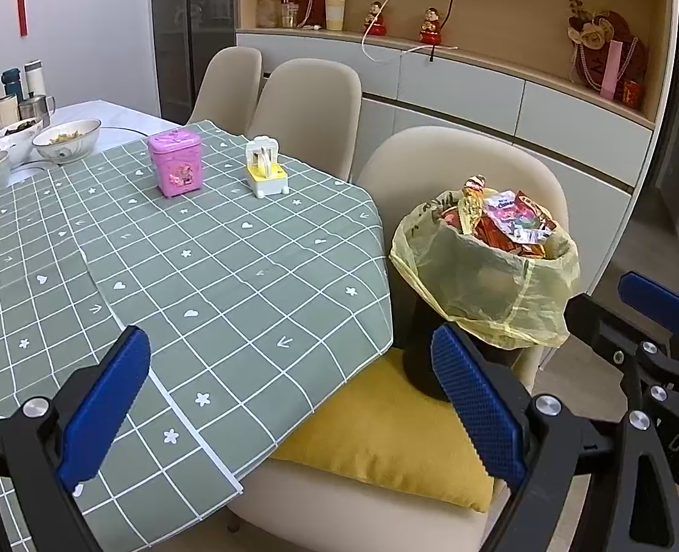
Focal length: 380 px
[request] what is distance of the point at (428, 303) to the camera
I need it in inches. Answer in a sentence.
[reply] I'd say 18.3 inches.
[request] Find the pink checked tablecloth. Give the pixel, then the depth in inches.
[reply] I don't see the pink checked tablecloth anywhere in the frame.
